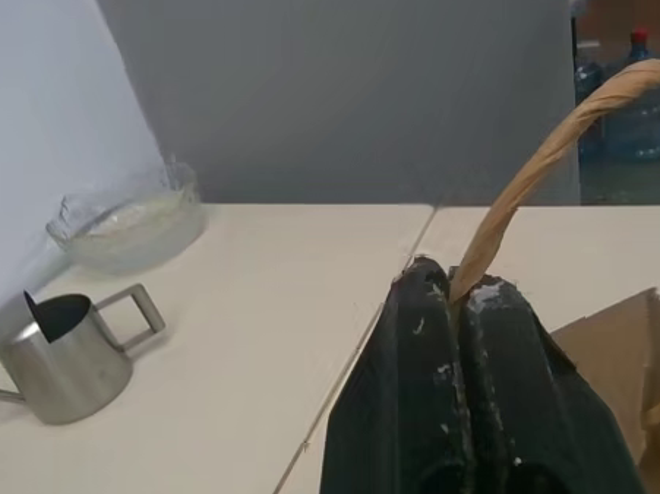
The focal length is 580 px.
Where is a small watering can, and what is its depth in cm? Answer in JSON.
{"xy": [54, 345], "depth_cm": 40.6}
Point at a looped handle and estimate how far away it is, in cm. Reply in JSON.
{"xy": [539, 165], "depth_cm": 8.9}
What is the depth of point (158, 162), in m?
0.814
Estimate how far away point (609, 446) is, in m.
0.061
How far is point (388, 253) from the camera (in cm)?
55.0
